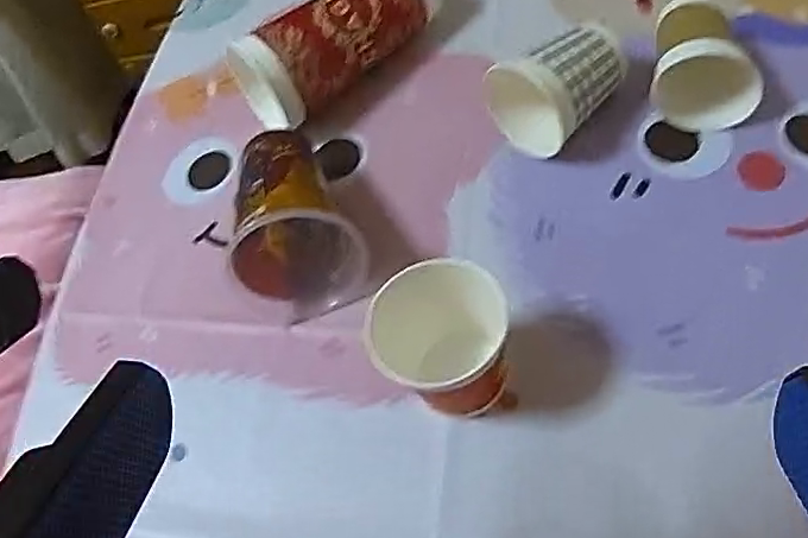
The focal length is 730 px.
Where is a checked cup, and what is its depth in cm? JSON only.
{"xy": [557, 88], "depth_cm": 49.4}
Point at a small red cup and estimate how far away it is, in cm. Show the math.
Position in the image: (444, 337)
Edges: (364, 336), (507, 336)
Size in pixels = 507 - 364 = 143 px
Actual size ≈ 8.0 cm
Depth = focal length · actual size / size in pixels = 730 · 8.0 / 143 = 40.8 cm
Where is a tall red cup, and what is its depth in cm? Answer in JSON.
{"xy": [338, 46], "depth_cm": 57.4}
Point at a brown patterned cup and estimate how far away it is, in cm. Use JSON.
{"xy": [290, 225], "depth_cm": 46.9}
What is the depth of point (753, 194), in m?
0.485
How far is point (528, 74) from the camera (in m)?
0.492
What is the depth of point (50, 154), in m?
1.659
